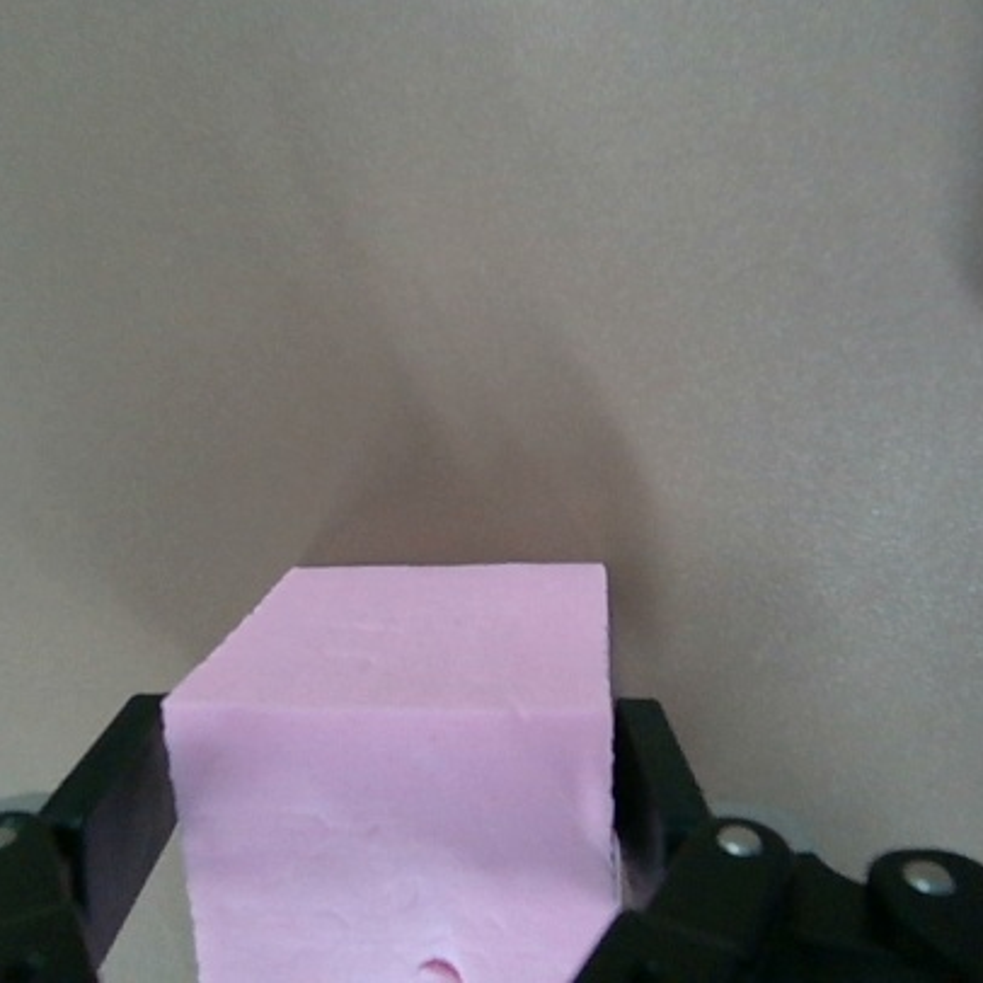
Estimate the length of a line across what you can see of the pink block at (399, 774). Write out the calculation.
True size ~ 5.9 cm
Endpoints: (174, 778), (612, 772)
Size in the image = sqrt((612 - 174)**2 + (778 - 772)**2) = 438 px
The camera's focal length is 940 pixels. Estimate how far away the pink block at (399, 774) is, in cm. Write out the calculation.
Depth = focal length * true size / size in the image = 940 * 5.9 / 438 = 12.7 cm
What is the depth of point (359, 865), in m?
0.12
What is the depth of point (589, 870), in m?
0.12
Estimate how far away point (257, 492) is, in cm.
18.6
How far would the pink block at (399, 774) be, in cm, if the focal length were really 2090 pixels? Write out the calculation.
Depth = focal length * true size / size in the image = 2090 * 5.9 / 438 = 28.2 cm
